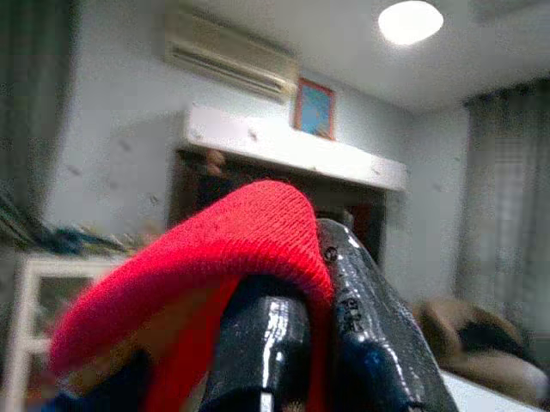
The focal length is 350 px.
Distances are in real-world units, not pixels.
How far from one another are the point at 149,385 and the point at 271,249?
6.6 centimetres

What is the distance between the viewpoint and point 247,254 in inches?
2.46

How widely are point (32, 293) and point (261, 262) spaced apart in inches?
41.84

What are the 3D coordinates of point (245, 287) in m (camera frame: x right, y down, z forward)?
(-0.005, 0.015, 0.061)

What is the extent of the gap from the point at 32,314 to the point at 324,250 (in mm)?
1075

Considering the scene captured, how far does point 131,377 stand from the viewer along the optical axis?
0.09 m

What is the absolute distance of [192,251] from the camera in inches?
2.68

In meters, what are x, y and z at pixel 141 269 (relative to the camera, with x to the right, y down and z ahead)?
(-0.029, 0.015, 0.076)

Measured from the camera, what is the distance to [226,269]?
63 millimetres

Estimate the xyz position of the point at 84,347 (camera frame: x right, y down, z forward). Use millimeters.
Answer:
(-47, 36, 85)

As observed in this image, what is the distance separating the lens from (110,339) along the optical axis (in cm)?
8.4

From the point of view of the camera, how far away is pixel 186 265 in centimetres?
6.8

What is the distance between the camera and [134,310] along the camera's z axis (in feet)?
0.26

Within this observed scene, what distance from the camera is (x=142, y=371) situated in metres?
0.09

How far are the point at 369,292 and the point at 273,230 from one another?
2.1 centimetres

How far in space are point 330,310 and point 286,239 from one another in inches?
0.59

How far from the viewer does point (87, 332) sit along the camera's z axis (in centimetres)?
8.4
